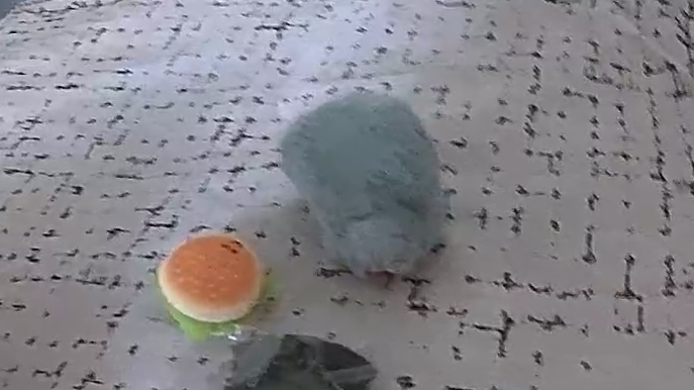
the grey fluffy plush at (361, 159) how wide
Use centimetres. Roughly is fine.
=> 7 cm.
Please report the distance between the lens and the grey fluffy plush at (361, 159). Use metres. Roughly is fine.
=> 0.35 m.
